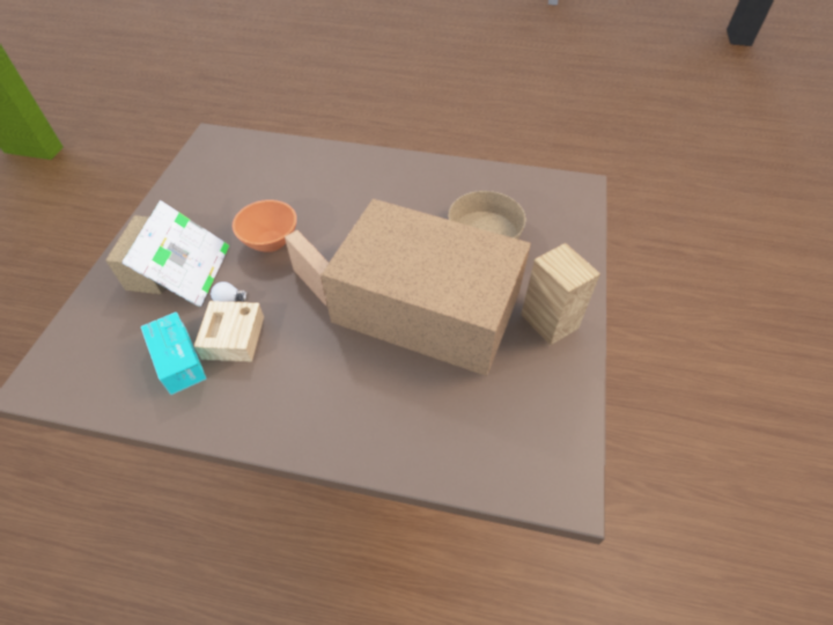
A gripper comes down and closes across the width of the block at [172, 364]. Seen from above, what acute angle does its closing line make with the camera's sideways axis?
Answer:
roughly 30 degrees
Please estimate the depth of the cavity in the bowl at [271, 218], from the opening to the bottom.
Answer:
roughly 45 millimeters
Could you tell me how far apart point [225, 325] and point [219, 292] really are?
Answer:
roughly 68 millimeters
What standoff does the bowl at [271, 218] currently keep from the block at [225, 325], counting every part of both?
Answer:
roughly 106 millimeters
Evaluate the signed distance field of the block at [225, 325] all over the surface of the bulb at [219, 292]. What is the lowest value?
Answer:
roughly 10 millimeters
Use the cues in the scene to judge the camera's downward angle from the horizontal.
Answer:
roughly 53 degrees
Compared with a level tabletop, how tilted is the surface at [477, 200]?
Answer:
roughly 80 degrees
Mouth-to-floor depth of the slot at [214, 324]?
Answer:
roughly 14 millimeters
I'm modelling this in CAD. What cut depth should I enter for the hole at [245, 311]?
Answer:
roughly 14 millimeters
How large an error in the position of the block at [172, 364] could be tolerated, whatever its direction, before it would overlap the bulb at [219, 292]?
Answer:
roughly 57 millimeters
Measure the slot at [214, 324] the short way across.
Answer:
roughly 17 millimeters
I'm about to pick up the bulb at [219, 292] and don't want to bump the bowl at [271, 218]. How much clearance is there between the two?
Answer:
roughly 71 millimeters
